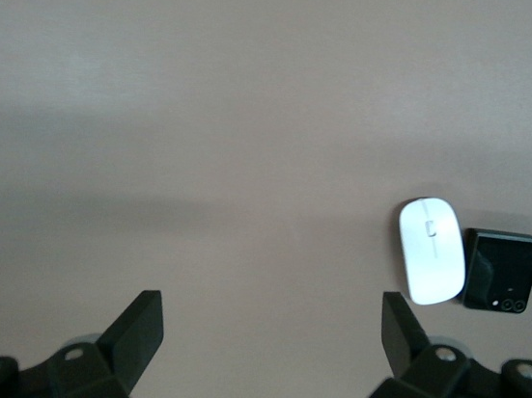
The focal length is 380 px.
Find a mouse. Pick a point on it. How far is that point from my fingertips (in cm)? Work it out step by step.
Where the fingertips would meet: pixel (272, 312), depth ≈ 16.4 cm
Mouse: pixel (433, 249), depth ≈ 36.3 cm
Forward = object depth − fingertip depth = 36.3 − 16.4 = 19.9 cm
Right of the fingertips ≈ 14.4 cm
Down from the fingertips ≈ 1.4 cm
Distance = √(forward² + right² + down²) = √(19.9² + 14.4² + 1.4²) = 24.6 cm
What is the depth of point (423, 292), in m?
0.372
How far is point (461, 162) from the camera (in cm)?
37.5
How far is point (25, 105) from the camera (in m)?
0.344
